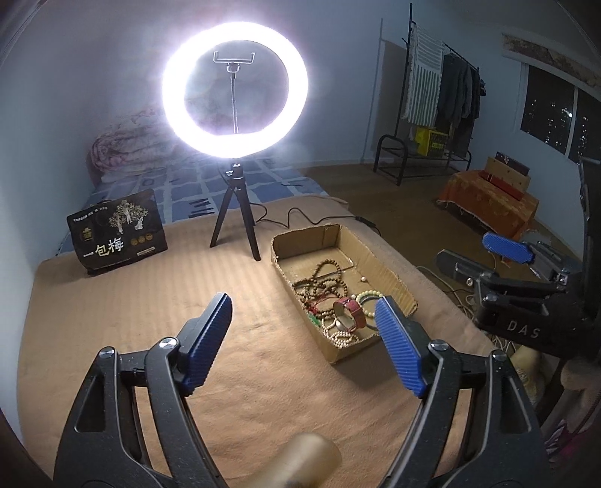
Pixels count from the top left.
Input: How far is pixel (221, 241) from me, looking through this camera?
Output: 534 mm
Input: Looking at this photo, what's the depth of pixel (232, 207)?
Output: 687 mm
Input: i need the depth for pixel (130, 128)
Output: 765 mm
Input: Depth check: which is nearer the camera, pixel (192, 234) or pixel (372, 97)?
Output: pixel (192, 234)
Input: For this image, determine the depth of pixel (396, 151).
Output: 1812 mm
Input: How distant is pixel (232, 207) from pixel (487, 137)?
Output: 2996 mm
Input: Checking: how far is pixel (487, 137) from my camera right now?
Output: 1934 mm
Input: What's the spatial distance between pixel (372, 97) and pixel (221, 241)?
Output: 2038 mm
